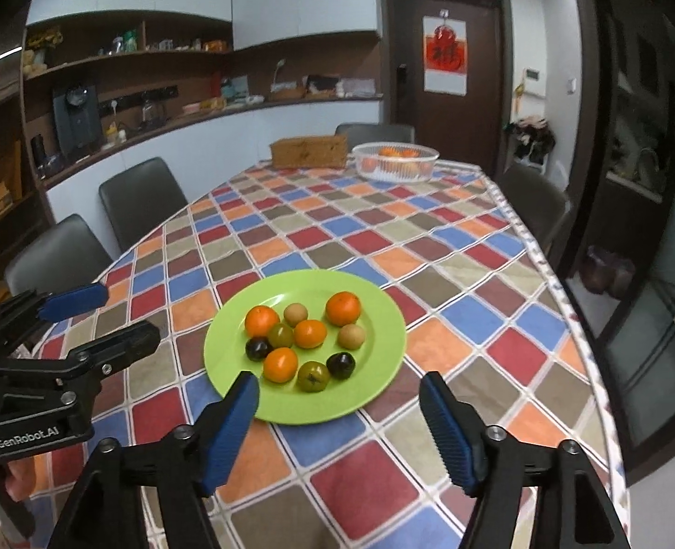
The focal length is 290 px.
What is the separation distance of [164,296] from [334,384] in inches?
12.23

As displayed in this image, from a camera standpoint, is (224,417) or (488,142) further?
(488,142)

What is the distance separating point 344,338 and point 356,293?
3.15 inches

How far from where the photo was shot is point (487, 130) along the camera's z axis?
1882 millimetres

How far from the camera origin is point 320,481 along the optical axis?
0.18 metres

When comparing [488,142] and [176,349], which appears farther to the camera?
[488,142]

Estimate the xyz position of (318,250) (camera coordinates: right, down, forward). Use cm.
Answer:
(-3.1, -4.0, 46.9)

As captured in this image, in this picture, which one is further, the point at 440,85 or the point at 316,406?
the point at 440,85

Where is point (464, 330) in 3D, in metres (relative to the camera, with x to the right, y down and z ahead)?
(0.150, 0.064, 0.311)

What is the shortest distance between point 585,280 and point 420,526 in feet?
6.90

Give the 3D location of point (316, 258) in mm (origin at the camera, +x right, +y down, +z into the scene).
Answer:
(-34, -26, 451)

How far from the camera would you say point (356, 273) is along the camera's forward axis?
0.41m

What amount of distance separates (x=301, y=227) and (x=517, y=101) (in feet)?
6.86

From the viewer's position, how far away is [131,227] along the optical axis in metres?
0.89

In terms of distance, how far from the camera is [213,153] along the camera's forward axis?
4.791 ft

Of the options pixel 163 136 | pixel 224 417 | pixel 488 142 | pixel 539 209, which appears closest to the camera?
pixel 224 417

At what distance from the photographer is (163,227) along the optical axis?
24.69 inches

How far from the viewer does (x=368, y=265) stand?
428 millimetres

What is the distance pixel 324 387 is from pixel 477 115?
2389 millimetres

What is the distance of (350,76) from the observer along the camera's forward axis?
1745 mm

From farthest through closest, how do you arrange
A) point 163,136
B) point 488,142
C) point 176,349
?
point 488,142
point 163,136
point 176,349

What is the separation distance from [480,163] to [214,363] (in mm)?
2444

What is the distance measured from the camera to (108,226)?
85.8 cm
